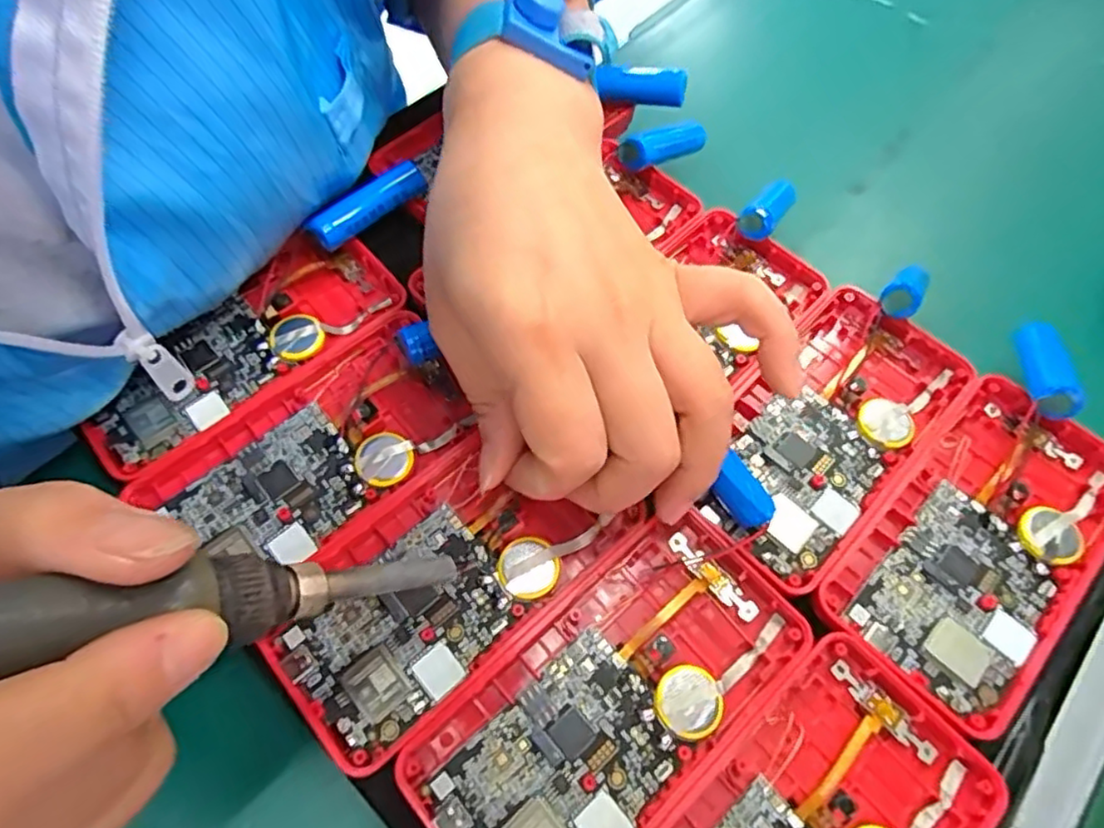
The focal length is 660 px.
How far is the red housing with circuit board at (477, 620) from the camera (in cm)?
21.3
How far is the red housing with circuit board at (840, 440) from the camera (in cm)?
24.2
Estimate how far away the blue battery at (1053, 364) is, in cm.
24.8
